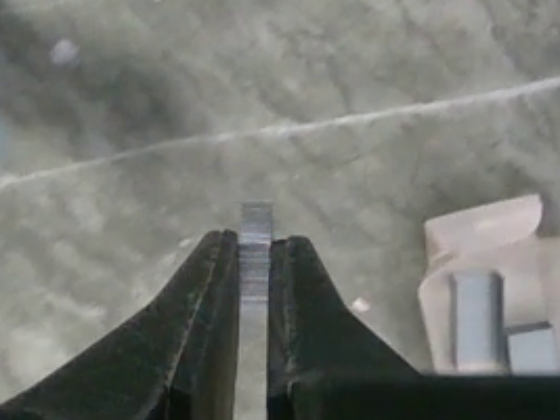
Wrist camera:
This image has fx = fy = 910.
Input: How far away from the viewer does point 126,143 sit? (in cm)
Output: 22.7
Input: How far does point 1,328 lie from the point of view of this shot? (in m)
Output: 0.237
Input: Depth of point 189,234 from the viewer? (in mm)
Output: 233
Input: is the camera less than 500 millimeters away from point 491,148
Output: Yes.
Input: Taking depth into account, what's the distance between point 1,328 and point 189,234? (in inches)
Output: 2.1
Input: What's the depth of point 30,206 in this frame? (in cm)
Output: 23.0
